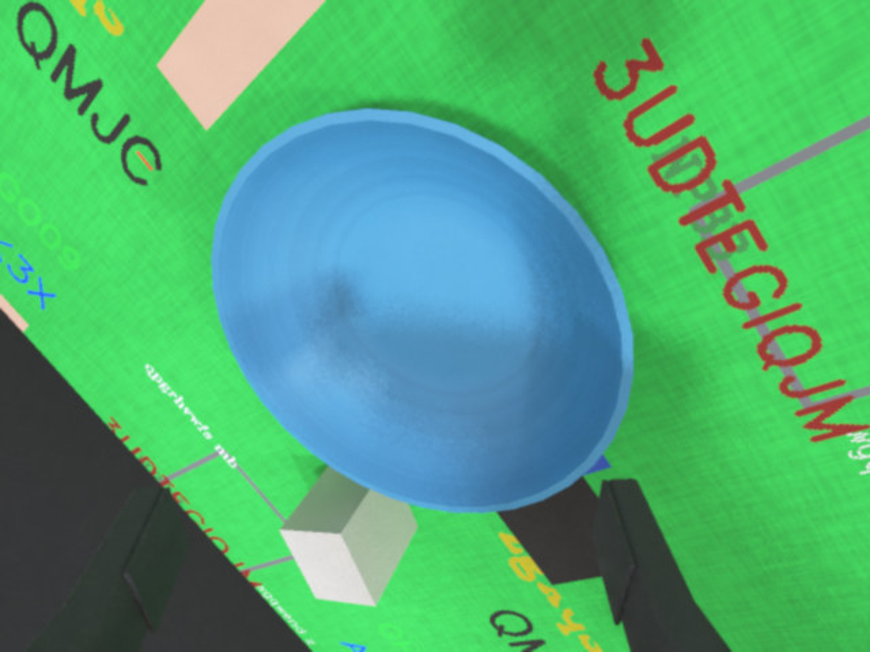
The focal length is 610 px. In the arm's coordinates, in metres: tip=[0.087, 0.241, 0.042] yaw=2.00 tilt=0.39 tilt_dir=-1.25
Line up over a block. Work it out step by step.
Block: at (348, 538)
Going straight down, the gripper lands at: (526, 281)
Gap right in the image ≈ -0.058 m
Gap up in the image ≈ -0.108 m
Image right, in the arm's axes = (cos(yaw), sin(yaw)) = (cos(2.00), sin(2.00)) = (-0.416, 0.909)
Image up, in the arm's axes = (-sin(yaw), cos(yaw)) = (-0.909, -0.416)
Move = gap right × image right + gap up × image up = -0.058 × (-0.416, 0.909) + (-0.108) × (-0.909, -0.416) = (0.122, -0.008) m
Goal = tip + move = (0.087, 0.241) + (0.122, -0.008) = (0.209, 0.233) m
Distance to move = √(0.122² + (-0.008)²) = 0.122 m
Already lined up (within 0.02 m)? 0.122 ≥ 0.02, so no
